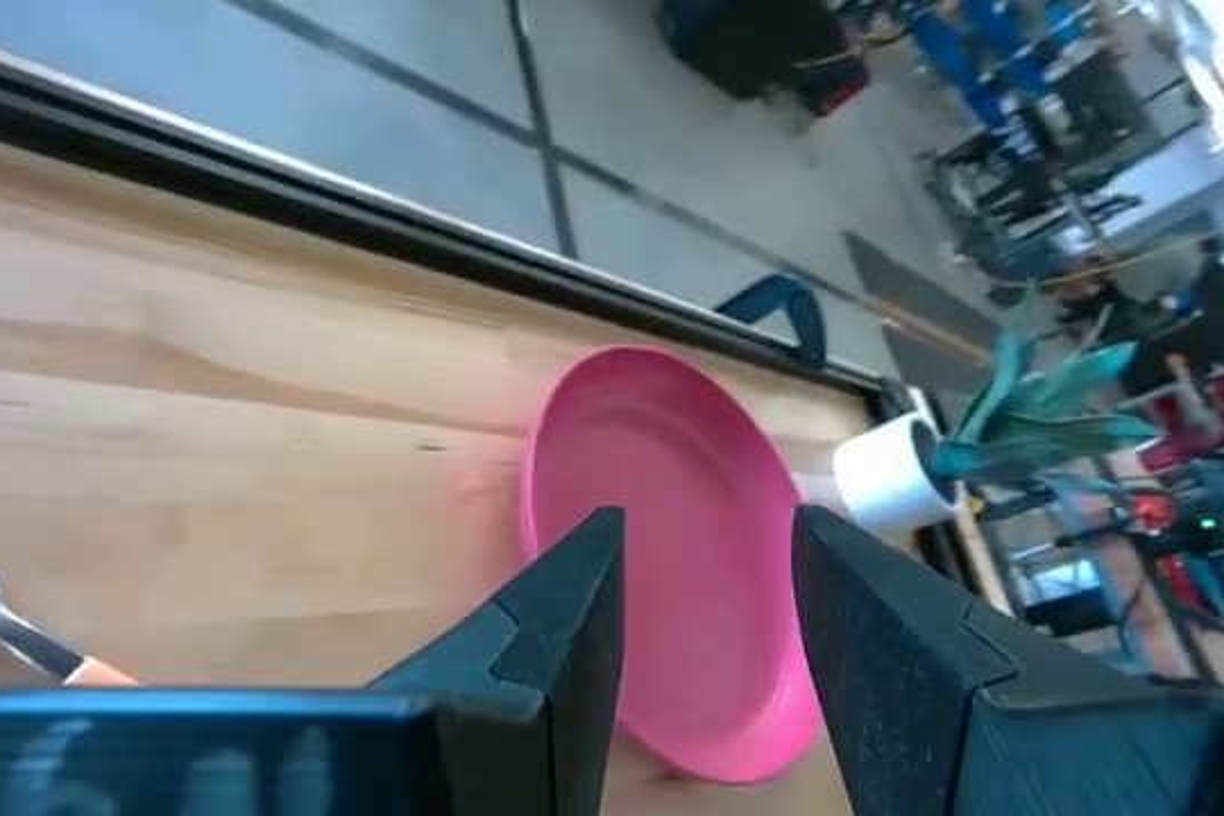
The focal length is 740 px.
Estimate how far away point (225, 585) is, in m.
0.262
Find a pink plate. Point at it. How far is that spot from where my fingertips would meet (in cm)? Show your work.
Where the fingertips would meet: at (719, 542), depth ≈ 11.0 cm
Pink plate: at (649, 445), depth ≈ 46.7 cm
Ahead = object depth − fingertip depth = 46.7 − 11.0 = 35.7 cm
Right of the fingertips ≈ -1.1 cm
Down from the fingertips ≈ 0.1 cm
Total distance = √(ahead² + right² + down²) = √(35.7² + (-1.1)² + 0.1²) = 35.7 cm
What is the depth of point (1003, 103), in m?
4.673
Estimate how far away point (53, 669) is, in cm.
21.6
